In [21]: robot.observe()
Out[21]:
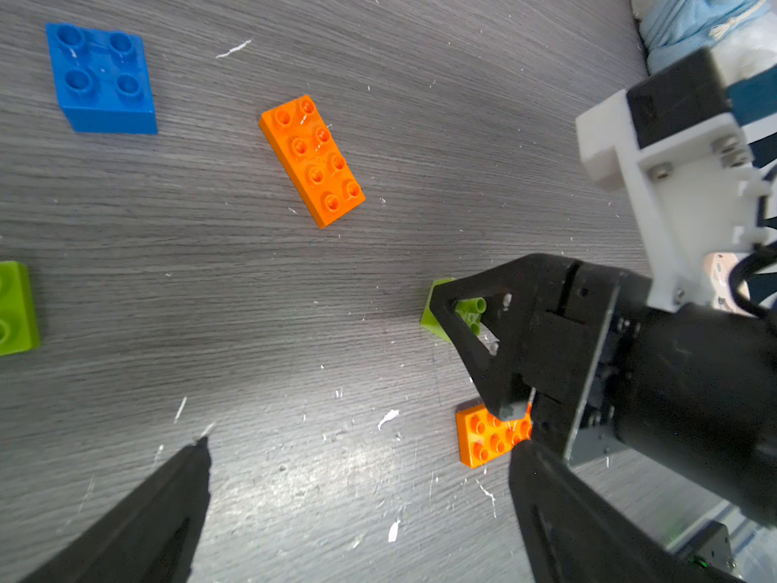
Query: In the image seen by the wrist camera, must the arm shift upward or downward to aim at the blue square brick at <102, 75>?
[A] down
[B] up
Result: [B]
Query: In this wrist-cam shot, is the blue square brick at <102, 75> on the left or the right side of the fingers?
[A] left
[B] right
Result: [A]
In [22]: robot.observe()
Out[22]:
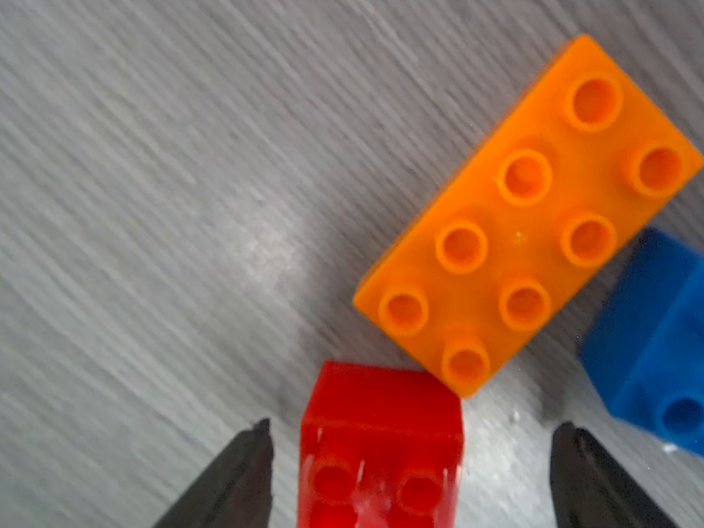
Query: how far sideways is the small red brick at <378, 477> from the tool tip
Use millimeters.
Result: 5mm left
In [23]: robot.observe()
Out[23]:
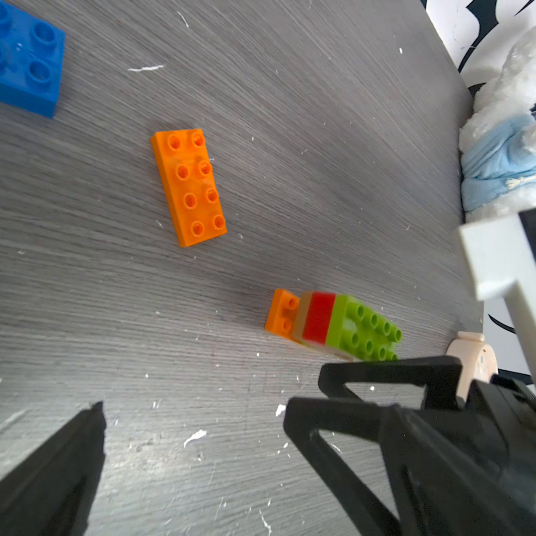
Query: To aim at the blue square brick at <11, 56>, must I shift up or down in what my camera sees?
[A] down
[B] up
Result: [B]
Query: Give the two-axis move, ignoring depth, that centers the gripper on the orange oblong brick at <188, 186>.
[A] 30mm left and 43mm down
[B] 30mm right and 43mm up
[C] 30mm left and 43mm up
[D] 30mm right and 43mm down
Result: [C]
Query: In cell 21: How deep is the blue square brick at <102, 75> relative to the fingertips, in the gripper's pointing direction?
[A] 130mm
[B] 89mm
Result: [B]
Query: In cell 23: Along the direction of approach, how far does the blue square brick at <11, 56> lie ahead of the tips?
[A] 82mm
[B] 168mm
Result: [A]
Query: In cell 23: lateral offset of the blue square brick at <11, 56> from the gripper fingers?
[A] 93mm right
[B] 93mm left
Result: [B]
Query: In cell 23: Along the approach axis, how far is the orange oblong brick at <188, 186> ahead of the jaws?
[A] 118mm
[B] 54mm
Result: [A]
